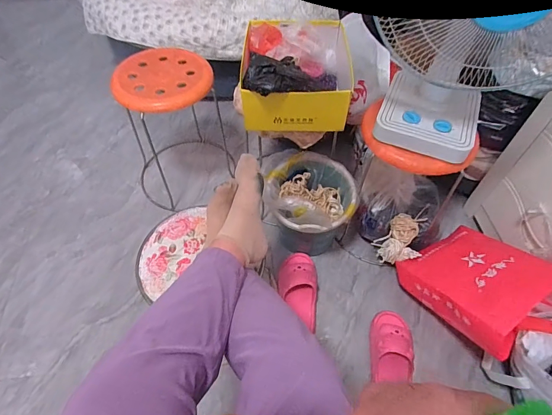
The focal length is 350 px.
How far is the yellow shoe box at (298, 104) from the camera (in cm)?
87.4
